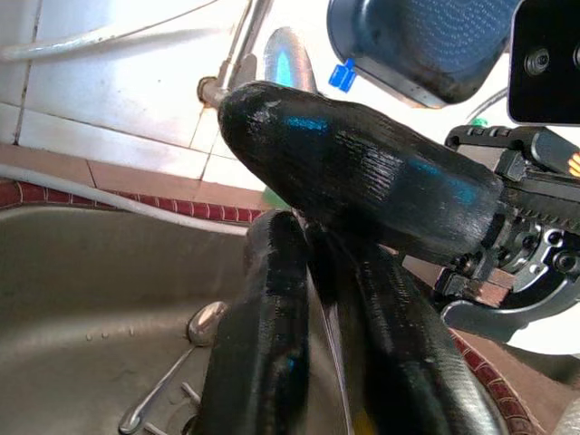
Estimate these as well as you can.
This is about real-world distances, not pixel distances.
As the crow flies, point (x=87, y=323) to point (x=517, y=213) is 40 centimetres.
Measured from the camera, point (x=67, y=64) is 33 centimetres away.
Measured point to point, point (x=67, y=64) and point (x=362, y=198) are 37 centimetres apart.
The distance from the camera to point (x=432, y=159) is 7 centimetres.
